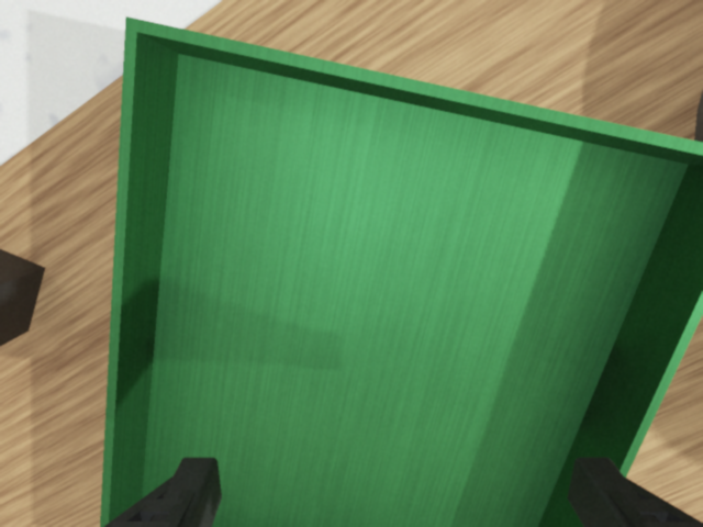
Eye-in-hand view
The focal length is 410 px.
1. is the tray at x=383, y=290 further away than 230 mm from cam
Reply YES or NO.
NO
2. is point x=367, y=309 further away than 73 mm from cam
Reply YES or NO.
YES
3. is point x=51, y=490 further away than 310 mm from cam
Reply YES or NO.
NO
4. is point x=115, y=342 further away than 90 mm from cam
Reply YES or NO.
YES
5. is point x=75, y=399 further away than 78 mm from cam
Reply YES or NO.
YES
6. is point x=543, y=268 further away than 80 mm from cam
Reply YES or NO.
YES
